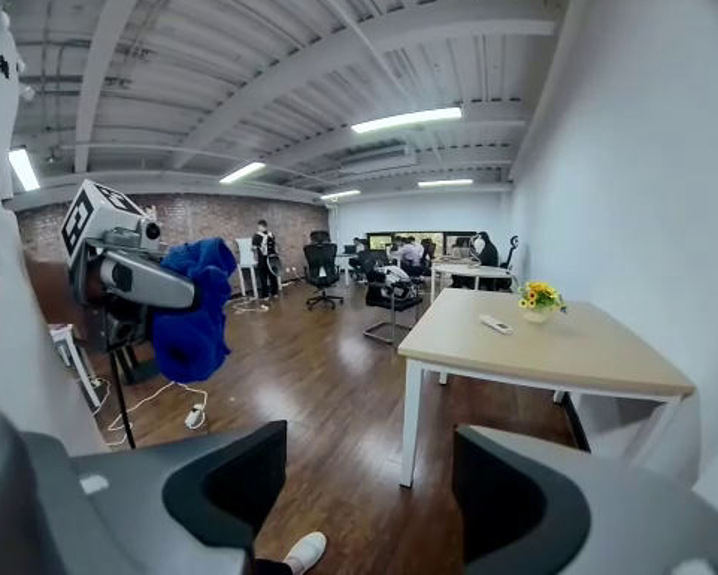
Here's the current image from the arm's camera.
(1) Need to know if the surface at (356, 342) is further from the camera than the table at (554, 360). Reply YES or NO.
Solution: YES.
